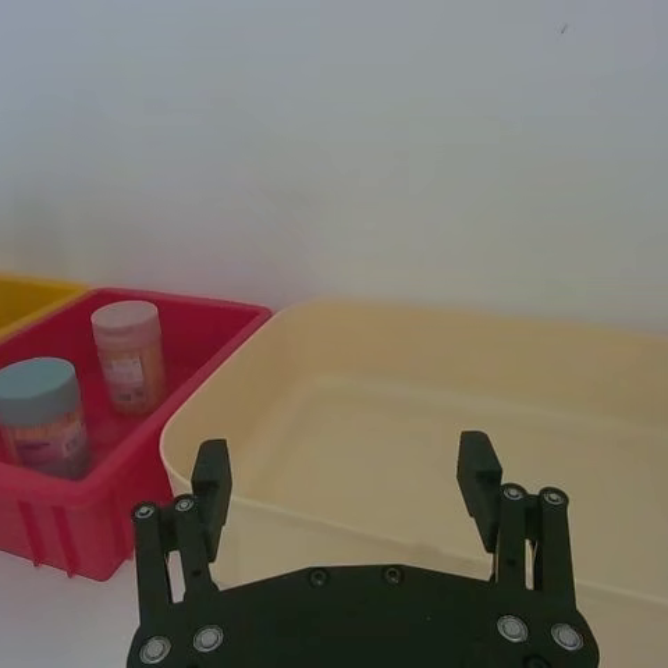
The width of the pink-lidded jar @ 127,327 is four centimetres.
Along the camera's viewing axis, the blue-lidded jar @ 34,393 is thirty-one centimetres out.
The longest measurement of the pink-lidded jar @ 127,327 is around nine centimetres.
